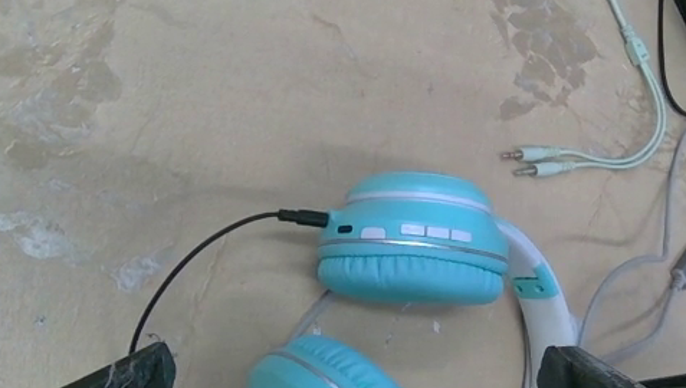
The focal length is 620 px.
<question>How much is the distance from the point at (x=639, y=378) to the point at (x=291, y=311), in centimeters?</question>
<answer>Close to 25.7 cm.</answer>
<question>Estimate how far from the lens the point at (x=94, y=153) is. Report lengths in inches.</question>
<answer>About 10.8 in from the camera.</answer>
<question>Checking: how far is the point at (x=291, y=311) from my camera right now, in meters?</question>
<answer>Close to 0.297 m.</answer>
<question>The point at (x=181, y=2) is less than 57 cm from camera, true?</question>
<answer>Yep</answer>
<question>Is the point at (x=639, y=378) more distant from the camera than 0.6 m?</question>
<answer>Nope</answer>
